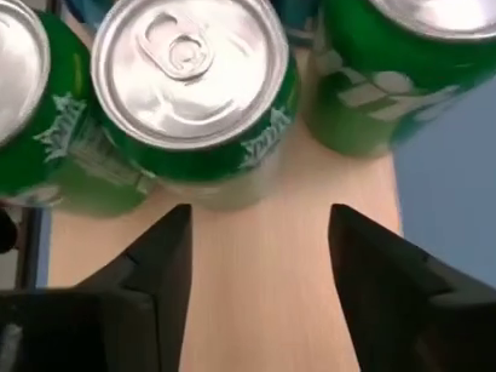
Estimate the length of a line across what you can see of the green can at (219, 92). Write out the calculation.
Physical size ≈ 6.3 cm
Edge pixels: (105, 16), (283, 135)
Size in pixels = √((283 − 105)² + (135 − 16)²) = 214 px
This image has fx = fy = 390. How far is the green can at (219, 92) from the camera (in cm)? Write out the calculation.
Distance from the camera = focal length × physical size ÷ size in pixels = 390 × 6.3 ÷ 214 = 11.5 cm
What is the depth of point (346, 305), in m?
0.091
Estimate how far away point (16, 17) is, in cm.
11.8
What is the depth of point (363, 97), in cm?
14.2
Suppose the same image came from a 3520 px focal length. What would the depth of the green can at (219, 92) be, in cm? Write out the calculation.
Distance from the camera = focal length × physical size ÷ size in pixels = 3520 × 6.3 ÷ 214 = 103.6 cm
